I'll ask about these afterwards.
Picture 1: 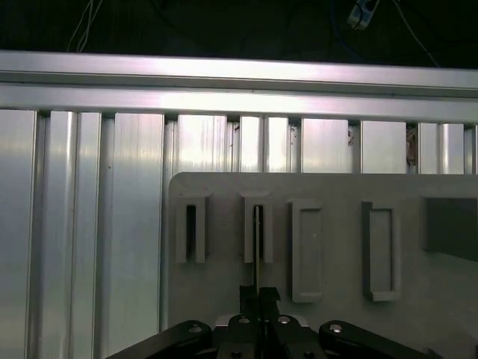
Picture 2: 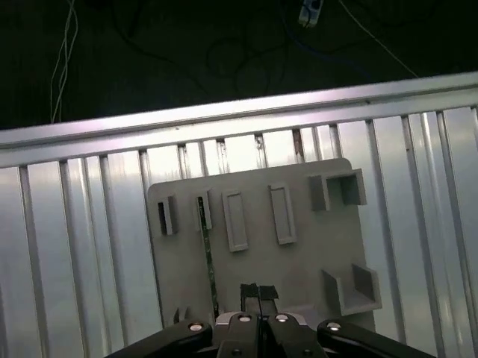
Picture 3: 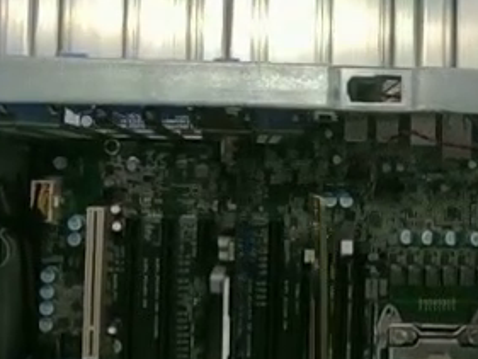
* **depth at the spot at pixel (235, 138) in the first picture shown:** 193 millimetres
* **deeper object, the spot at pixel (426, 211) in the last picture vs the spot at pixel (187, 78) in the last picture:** the spot at pixel (426, 211) in the last picture
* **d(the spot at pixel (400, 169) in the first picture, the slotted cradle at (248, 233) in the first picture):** 112 millimetres
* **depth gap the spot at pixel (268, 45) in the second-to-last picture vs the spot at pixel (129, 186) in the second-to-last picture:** 862 millimetres
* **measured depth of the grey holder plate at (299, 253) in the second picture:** 296 millimetres
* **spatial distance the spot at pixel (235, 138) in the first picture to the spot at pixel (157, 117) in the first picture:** 52 millimetres
